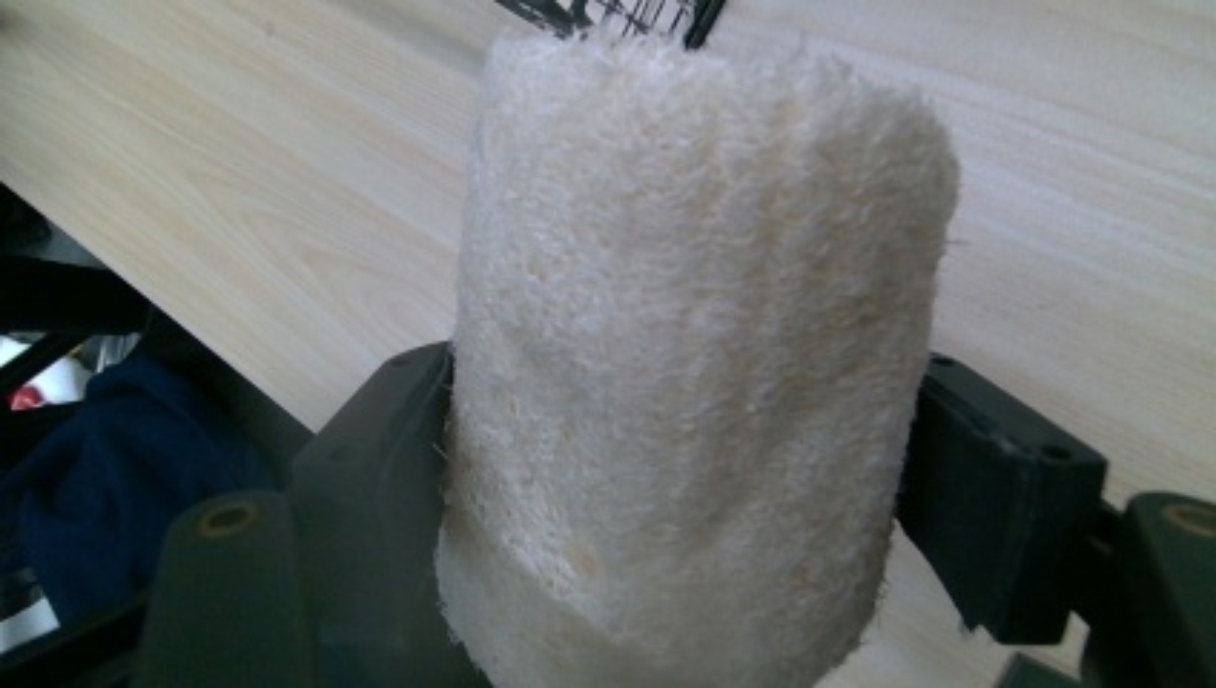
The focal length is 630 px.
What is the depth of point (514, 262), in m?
0.07
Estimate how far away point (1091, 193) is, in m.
0.17
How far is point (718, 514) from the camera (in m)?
0.07
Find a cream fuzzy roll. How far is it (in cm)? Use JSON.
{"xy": [712, 196], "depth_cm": 5.9}
